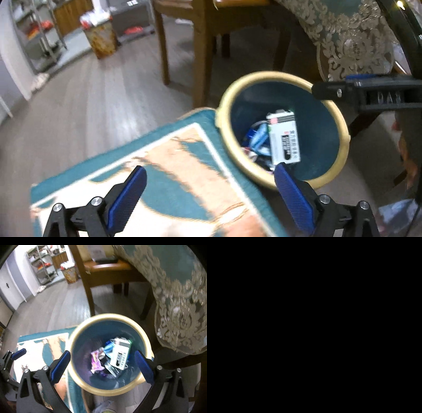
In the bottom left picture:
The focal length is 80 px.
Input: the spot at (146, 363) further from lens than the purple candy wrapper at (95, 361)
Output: No
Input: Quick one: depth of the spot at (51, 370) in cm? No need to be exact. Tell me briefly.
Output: The estimated depth of the spot at (51, 370) from the camera is 6 cm.
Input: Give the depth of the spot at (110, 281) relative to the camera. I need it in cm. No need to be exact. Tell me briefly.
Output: Relative to the camera, the spot at (110, 281) sits at a depth of 27 cm.
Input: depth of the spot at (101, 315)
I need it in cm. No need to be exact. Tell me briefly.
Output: The spot at (101, 315) has a depth from the camera of 28 cm.
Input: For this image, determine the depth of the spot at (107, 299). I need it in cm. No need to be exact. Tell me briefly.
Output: The spot at (107, 299) appears at a camera distance of 73 cm.
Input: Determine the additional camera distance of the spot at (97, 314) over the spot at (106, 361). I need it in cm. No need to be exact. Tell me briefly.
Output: The front-to-back separation from the spot at (106, 361) back to the spot at (97, 314) is 28 cm.
